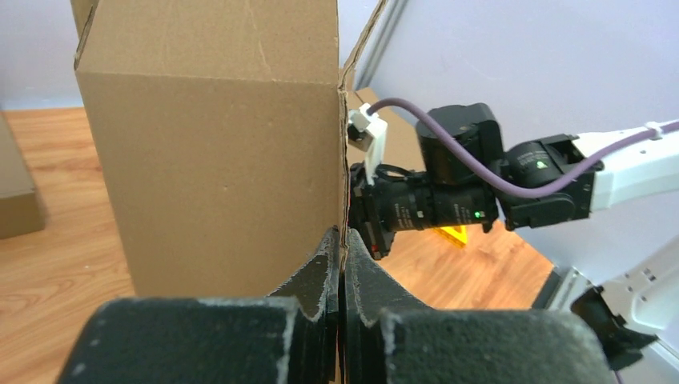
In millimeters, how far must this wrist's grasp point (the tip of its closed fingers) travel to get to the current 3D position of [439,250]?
529

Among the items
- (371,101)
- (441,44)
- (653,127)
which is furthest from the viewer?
(371,101)

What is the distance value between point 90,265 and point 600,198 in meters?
0.522

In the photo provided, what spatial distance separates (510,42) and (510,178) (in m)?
0.585

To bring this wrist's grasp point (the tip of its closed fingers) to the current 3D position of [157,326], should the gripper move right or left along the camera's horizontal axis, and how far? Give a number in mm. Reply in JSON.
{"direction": "left", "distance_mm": 16}

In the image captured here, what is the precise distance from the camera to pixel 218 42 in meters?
0.147

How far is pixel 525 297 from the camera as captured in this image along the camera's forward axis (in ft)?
2.085

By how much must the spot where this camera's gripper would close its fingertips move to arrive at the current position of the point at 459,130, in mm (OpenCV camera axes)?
(94, -71, 133)

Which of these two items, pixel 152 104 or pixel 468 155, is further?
pixel 468 155

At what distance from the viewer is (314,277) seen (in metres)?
0.091

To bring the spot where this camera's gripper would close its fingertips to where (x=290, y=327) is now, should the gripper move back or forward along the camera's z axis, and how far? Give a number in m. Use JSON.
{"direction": "back", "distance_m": 0.117}

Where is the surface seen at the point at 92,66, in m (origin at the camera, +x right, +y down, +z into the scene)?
(-0.110, -0.056, 0.149)

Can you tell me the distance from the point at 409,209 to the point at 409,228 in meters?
0.026

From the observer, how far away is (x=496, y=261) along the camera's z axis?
0.686m

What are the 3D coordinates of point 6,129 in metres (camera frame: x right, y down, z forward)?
(-0.388, -0.076, 0.392)

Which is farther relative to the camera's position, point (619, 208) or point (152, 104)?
point (619, 208)

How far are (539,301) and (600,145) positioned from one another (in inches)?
17.33

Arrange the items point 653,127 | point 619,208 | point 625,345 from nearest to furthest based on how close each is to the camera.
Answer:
1. point 653,127
2. point 625,345
3. point 619,208

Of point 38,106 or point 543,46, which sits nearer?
point 38,106

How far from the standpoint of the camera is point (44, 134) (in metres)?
0.486

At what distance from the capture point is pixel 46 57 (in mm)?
498

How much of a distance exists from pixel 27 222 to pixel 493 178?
47.6 cm

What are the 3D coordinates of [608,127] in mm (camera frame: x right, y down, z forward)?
(519, -135, 677)

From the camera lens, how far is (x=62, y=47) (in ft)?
1.651

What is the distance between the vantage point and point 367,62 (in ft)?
3.245

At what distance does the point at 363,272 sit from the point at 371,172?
0.272 m

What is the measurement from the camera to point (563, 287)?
2.328ft
